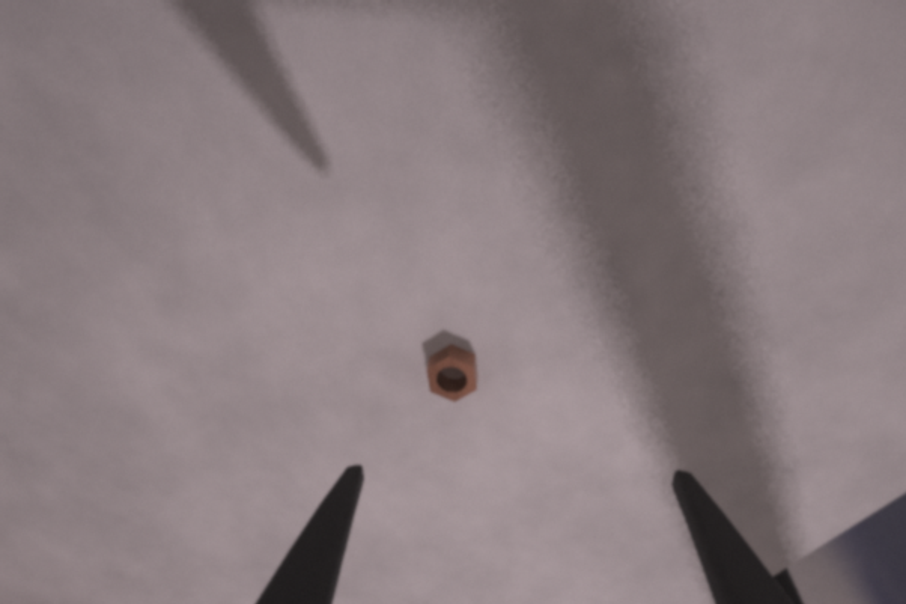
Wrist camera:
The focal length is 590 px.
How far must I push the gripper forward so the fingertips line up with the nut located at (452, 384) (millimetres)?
85 millimetres
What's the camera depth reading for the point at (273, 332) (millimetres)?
244 millimetres
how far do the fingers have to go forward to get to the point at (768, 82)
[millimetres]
85 millimetres
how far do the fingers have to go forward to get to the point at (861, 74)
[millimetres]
84 millimetres
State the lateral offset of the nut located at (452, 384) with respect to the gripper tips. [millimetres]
Left: 23 millimetres
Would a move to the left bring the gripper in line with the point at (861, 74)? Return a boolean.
False
